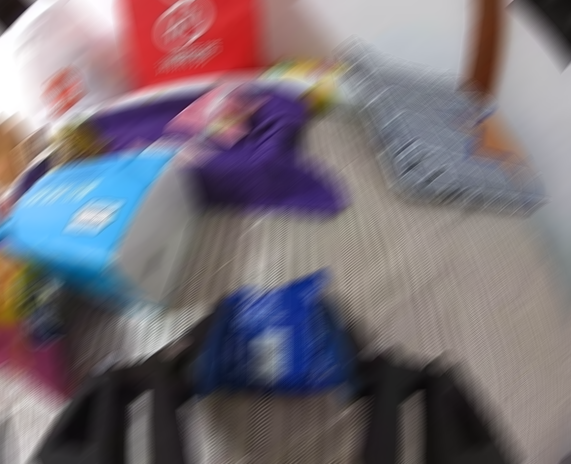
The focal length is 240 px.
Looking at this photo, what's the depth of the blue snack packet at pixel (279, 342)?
0.100 m

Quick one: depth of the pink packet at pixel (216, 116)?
0.204 m

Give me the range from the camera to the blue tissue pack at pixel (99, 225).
0.083 m

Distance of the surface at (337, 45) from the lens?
0.363 m

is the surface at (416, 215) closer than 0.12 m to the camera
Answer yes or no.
no

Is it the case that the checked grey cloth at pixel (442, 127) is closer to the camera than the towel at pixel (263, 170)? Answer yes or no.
no

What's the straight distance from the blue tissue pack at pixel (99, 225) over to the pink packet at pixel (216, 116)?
0.163 m

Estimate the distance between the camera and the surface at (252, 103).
0.244 m

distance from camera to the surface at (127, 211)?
0.090 m

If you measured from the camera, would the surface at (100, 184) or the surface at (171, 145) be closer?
the surface at (100, 184)

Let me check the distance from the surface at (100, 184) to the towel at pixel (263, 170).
0.102 m

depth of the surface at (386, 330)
0.115 m

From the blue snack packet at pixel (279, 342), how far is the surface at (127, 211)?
0.090 m

